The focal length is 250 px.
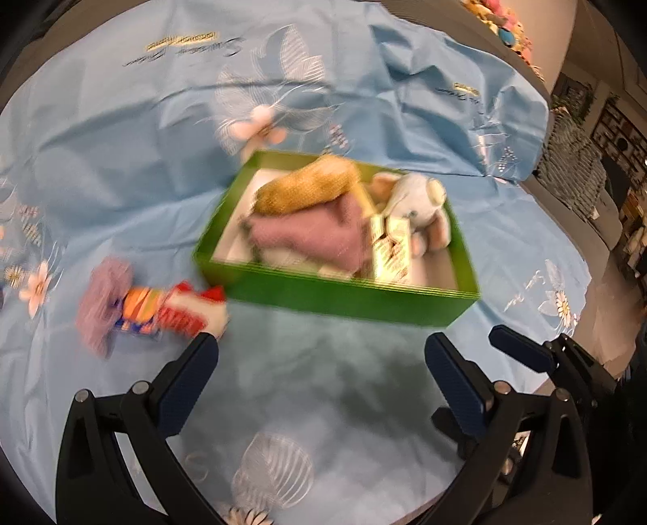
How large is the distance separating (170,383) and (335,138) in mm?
397

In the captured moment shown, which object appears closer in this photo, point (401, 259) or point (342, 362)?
point (342, 362)

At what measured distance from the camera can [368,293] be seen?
209mm

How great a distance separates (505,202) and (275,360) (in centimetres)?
60.0

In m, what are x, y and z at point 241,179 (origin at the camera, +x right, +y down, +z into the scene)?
(-0.101, -0.103, 0.279)

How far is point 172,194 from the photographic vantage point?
0.313 m

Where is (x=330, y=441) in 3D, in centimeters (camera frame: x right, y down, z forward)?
(0.6, 15.5, 17.6)

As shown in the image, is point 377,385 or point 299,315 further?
point 299,315

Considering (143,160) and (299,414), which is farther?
(143,160)

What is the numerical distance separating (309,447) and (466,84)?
624 mm

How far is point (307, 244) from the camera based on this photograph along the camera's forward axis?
213 millimetres

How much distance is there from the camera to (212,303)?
0.709 feet

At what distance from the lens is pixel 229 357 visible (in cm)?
21.3

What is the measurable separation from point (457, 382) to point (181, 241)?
0.326 m

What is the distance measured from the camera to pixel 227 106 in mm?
252

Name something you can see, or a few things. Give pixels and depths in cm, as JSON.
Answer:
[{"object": "blue cloth", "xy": [121, 162], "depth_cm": 23.6}, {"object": "white plush", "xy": [421, 206], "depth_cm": 26.7}, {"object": "striped soft toy", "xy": [187, 314], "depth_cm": 20.0}, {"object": "green box", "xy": [344, 297], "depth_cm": 21.8}, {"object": "tan plush", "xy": [307, 188], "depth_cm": 21.4}, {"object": "pink cloth", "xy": [311, 232], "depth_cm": 21.4}]

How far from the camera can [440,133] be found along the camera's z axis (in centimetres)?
44.4

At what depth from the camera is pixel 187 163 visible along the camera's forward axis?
0.281m
